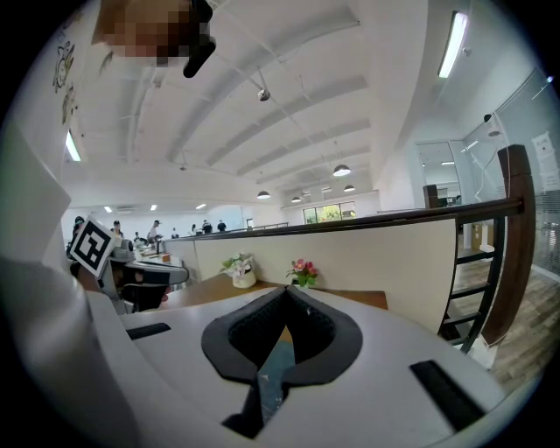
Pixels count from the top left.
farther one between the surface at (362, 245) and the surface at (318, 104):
The surface at (318, 104)
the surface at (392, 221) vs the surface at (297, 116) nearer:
The surface at (392, 221)
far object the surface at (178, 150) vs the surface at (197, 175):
The surface at (197, 175)
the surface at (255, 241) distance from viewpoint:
0.71 meters
